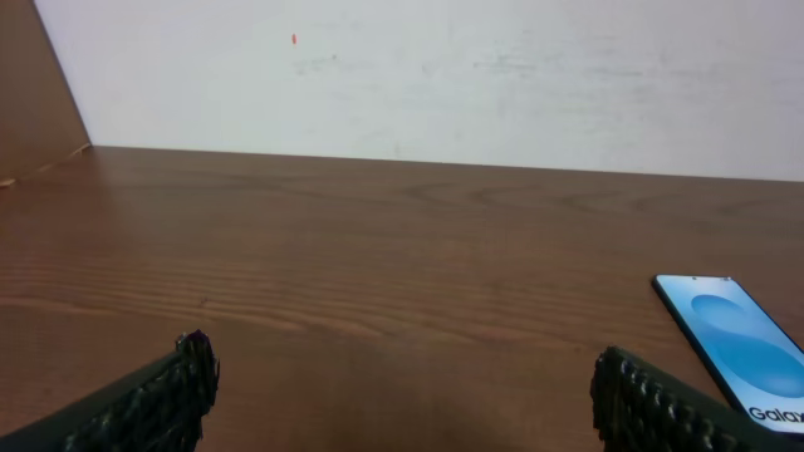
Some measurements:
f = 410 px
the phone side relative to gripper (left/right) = right
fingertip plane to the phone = 15.4 cm
